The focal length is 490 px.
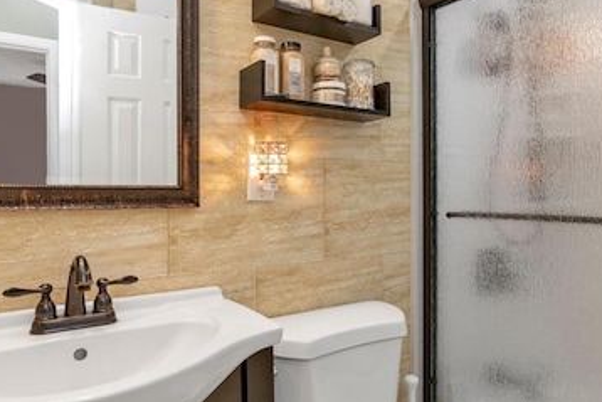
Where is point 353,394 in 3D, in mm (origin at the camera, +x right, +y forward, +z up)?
(145, 1336, -514)

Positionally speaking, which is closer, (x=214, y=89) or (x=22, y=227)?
(x=22, y=227)

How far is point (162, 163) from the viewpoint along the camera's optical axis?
1.30m

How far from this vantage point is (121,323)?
3.75 feet

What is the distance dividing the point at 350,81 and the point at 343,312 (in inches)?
27.8

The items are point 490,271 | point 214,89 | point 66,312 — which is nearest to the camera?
point 66,312

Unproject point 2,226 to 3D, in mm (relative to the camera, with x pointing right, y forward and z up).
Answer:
(-655, 1132, -53)

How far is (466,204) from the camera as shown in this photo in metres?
1.69

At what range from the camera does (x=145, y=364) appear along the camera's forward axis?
1.10 metres

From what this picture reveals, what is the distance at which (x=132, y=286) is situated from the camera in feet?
4.17

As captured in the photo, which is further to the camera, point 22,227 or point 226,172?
point 226,172

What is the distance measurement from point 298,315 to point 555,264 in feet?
2.55

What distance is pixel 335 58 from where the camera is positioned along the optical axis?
1.55m

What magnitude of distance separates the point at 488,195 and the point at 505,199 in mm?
65

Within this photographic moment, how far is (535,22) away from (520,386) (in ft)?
3.72

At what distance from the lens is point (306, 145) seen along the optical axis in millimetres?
1537

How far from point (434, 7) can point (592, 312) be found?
1.15m

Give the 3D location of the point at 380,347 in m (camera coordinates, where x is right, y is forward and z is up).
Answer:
(0.23, 1.38, -0.40)

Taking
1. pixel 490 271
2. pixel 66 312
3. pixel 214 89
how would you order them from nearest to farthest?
pixel 66 312
pixel 214 89
pixel 490 271

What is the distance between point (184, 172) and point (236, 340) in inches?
21.3

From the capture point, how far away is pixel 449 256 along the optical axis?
1761mm

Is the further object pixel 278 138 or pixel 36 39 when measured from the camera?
pixel 278 138

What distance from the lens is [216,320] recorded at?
1126 millimetres
